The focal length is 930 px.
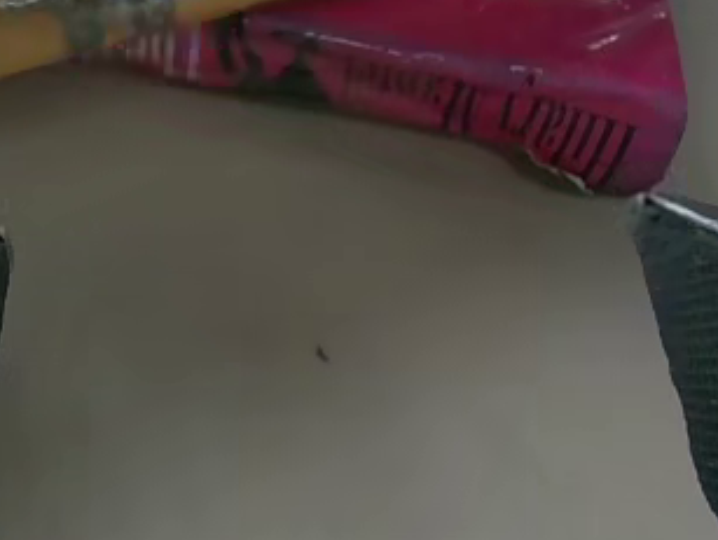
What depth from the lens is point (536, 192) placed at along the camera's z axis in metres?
0.210

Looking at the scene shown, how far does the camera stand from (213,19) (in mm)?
182

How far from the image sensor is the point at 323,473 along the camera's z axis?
6.18 inches

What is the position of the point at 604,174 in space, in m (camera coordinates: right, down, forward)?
(0.053, -0.021, 0.209)

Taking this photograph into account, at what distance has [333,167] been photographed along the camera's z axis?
19.8cm

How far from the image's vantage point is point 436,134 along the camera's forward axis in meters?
0.209

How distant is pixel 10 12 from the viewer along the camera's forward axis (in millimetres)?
142

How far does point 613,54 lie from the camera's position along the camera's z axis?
0.202 metres

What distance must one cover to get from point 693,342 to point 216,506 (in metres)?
0.082

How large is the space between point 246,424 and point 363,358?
2.6 centimetres

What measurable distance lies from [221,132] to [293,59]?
0.071ft

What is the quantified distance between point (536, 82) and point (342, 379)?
0.076 m

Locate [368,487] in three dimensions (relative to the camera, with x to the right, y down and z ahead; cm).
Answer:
(0.1, 3.6, 15.8)

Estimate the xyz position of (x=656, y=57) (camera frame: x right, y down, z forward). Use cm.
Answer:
(6.3, -4.6, 20.5)

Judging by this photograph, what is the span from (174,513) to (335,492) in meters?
0.027

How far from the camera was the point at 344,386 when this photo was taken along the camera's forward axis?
0.167m

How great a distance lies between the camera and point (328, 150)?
20.0 cm
